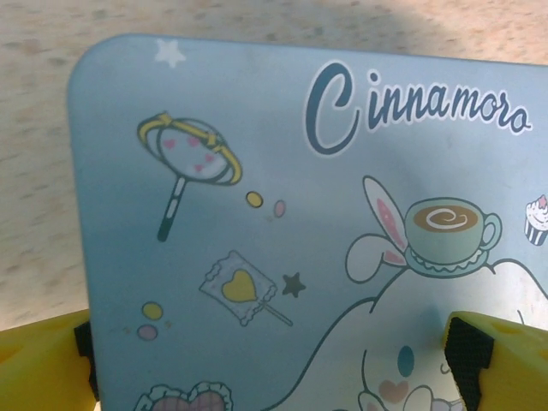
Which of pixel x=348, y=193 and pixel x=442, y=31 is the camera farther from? Pixel x=442, y=31
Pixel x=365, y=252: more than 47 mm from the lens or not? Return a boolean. True
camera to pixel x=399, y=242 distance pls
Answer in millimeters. ~85 mm
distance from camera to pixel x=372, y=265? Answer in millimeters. ~83 mm
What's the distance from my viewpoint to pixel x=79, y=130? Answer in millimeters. ~60 mm
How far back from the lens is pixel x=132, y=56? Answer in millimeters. ~61 mm
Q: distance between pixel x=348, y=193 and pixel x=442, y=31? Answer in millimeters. ~177 mm
